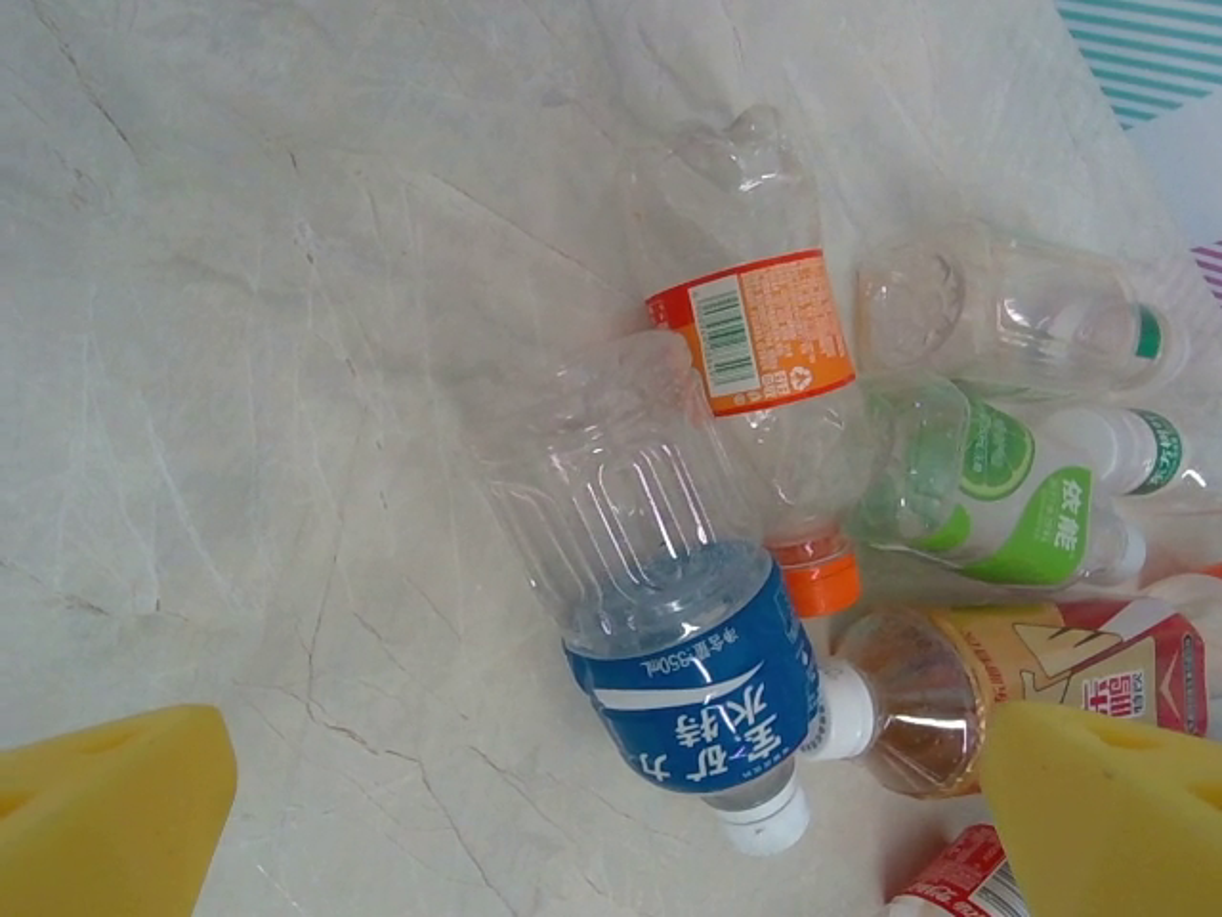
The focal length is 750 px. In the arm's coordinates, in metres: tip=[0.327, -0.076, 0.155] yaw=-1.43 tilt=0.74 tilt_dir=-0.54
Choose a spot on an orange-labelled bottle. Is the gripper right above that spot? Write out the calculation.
Orange-labelled bottle: at (755, 337)
Spot straight below the gripper: (361, 629)
Offset right in the picture ≈ 0.093 m
Offset up in the picture ≈ 0.082 m
Picture right, in the arm's axes = (cos(yaw), sin(yaw)) = (cos(-1.43), sin(-1.43)) = (0.140, -0.990)
Picture up, in the arm's axes = (-sin(yaw), cos(yaw)) = (0.990, 0.140)
Move = offset right × picture right + offset up × picture up = 0.093 × (0.140, -0.990) + 0.082 × (0.990, 0.140) = (0.094, -0.081) m
Goal = tip + move = (0.327, -0.076) + (0.094, -0.081) = (0.421, -0.157) m
Distance to move = √(0.094² + (-0.081)²) = 0.124 m
Lined up (within 0.02 m)? 0.124 ≥ 0.02, so no
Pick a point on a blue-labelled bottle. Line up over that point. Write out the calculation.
Blue-labelled bottle: at (669, 612)
Spot straight below the gripper: (361, 629)
Offset right in the picture ≈ 0.063 m
Offset up in the picture ≈ 0.006 m
Picture right, in the arm's axes = (cos(yaw), sin(yaw)) = (cos(-1.43), sin(-1.43)) = (0.140, -0.990)
Picture up, in the arm's axes = (-sin(yaw), cos(yaw)) = (0.990, 0.140)
Move = offset right × picture right + offset up × picture up = 0.063 × (0.140, -0.990) + 0.006 × (0.990, 0.140) = (0.015, -0.062) m
Goal = tip + move = (0.327, -0.076) + (0.015, -0.062) = (0.342, -0.138) m
Distance to move = √(0.015² + (-0.062)²) = 0.064 m
Lined up before the move (within 0.02 m)? 0.064 ≥ 0.02, so no
